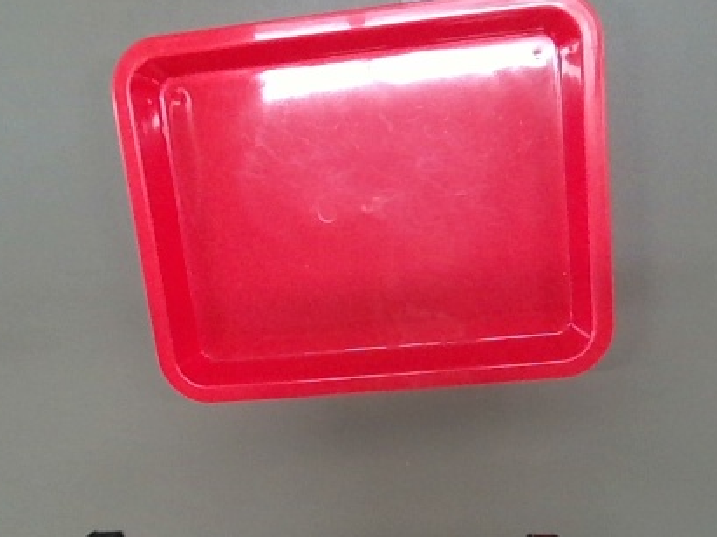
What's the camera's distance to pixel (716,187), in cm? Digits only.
47
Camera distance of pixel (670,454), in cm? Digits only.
51
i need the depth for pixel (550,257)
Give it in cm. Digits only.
49
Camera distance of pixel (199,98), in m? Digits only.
0.49
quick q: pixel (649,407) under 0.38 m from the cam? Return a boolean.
false
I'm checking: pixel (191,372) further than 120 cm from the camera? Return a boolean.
false
